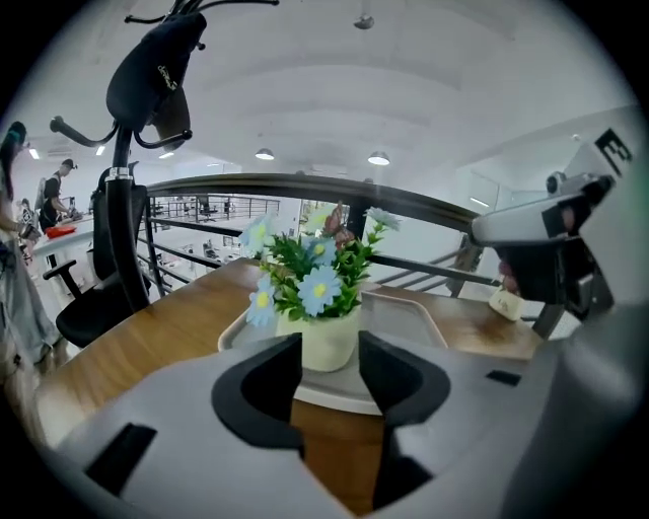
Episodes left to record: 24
Camera-to-pixel [261, 184] range? No need to be exact.
19 inches
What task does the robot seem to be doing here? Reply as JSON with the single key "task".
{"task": "picking up or placing a potted plant on a tray"}
Need the farther of pixel [349, 228] and the pot at [330, 343] from the camera.
pixel [349, 228]
Pixel [285, 321] vs pixel [399, 215]: is the first one nearer the camera? (Y/N)
Y
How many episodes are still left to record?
24 episodes
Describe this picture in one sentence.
A gripper with black fingers reaches toward a pale pot of blue flowers on a tray on a wooden table, with a black railing, an office chair and people in a bright white room behind it.
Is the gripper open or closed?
Partly open
